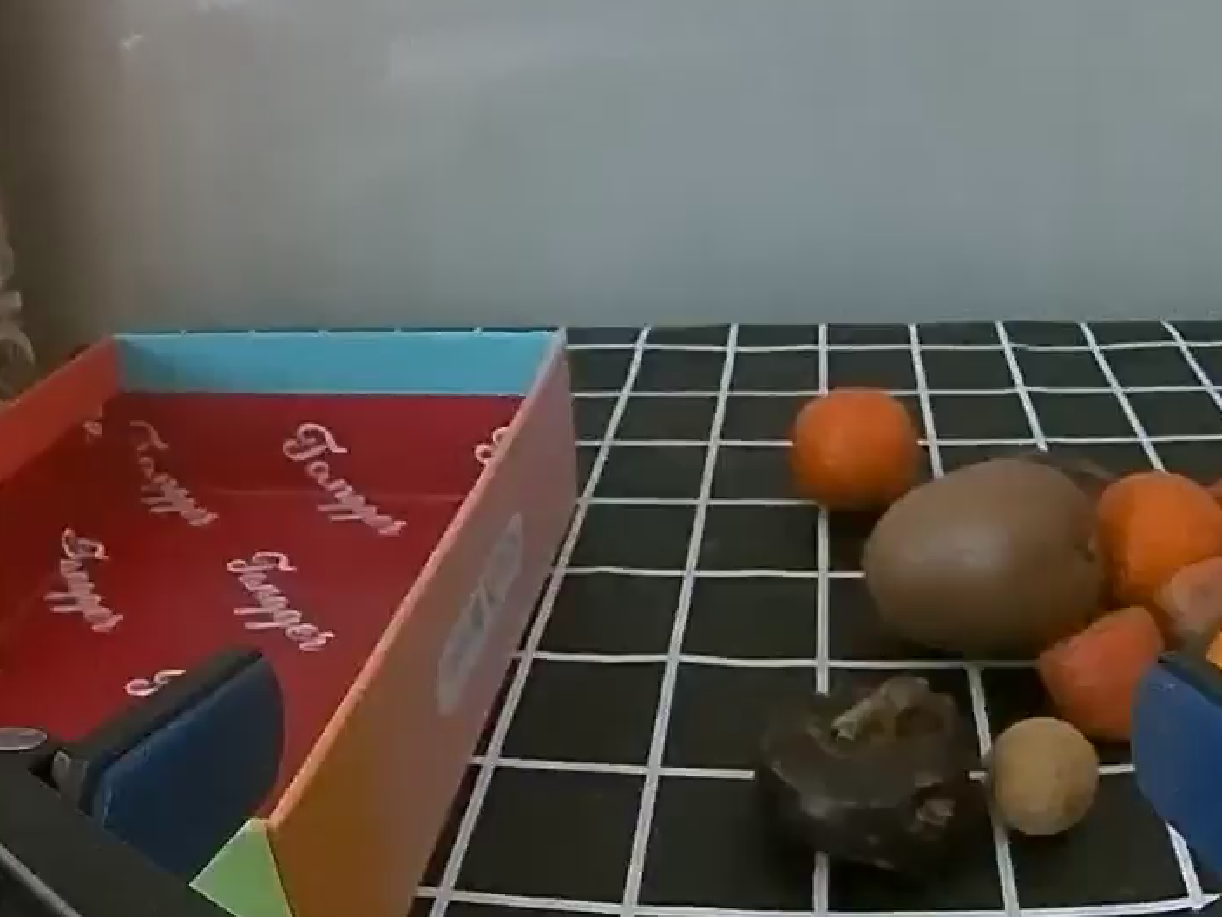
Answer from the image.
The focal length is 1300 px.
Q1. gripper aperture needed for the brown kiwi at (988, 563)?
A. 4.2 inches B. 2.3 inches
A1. B.

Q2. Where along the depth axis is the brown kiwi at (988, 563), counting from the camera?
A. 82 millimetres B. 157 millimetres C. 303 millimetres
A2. C.

